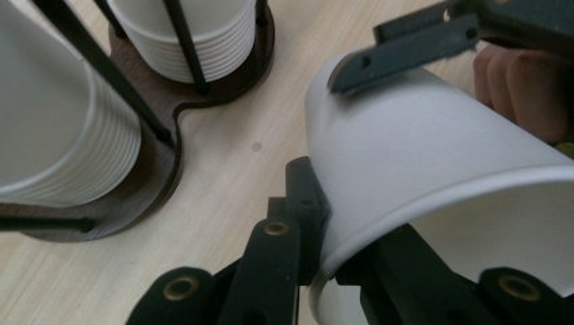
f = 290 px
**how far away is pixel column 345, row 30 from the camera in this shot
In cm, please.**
Around 21.9 centimetres.

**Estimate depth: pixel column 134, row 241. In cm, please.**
Around 17.4 centimetres.

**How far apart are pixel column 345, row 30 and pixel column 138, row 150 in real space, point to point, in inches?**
Around 6.6 inches.

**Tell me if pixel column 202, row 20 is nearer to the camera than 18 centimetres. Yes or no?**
Yes.

